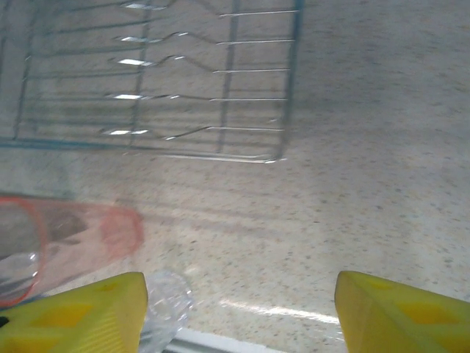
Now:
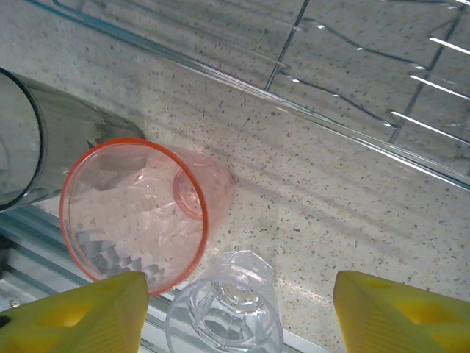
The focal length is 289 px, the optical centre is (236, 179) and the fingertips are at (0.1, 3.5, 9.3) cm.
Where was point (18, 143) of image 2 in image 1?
out of view
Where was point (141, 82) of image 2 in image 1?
[66, 170]
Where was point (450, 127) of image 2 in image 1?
[271, 123]
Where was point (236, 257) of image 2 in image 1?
[154, 279]
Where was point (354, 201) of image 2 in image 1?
[226, 203]
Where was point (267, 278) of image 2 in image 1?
[183, 289]
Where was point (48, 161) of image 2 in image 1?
out of view
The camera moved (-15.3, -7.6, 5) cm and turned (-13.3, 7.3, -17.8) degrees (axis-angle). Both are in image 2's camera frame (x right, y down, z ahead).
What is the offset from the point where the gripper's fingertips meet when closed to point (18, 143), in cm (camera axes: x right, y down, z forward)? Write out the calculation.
Match in image 1: out of view, so can't triangulate
Depth by eye ≈ 17.8 cm
Right of the camera ≈ -13.6 cm
Down from the camera ≈ -2.2 cm
Offset = (right, down, depth) - fingertips = (-13.6, -2.2, 17.8) - (0.1, 3.5, 9.3) = (-13.7, -5.7, 8.5) cm
Would closing now pinch that exact spot? no
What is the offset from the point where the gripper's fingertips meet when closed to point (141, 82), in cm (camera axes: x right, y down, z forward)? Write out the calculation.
Match in image 1: (66, 170)
Lens distortion: small
Without the rotation = (66, 170) rotated by (13.3, -7.3, 17.8) degrees = (24, 31)
Parallax in x = 24 - 141 = -117 px
Pixels from centre = 24 - 236 = -212 px
Depth = (focal length × move right - pixels from centre × move ahead) / parallax = (289 × (-15.3) - (-212) × 5) / (-117) = (-4421.7 - (-1060)) / (-117) = -3361.7 / (-117) = 28.7 cm
Right of the camera = (x - centre x) × depth / focal length = (141 - 236) × 28.7 / 289 = -9.4 cm
Down from the camera = (y - centre y) × depth / focal length = (82 - 179) × 28.7 / 289 = -9.6 cm
Offset = (right, down, depth) - fingertips = (-9.4, -9.6, 28.7) - (0.1, 3.5, 9.3) = (-9.5, -13.1, 19.4) cm
Would closing now pinch that exact spot? no
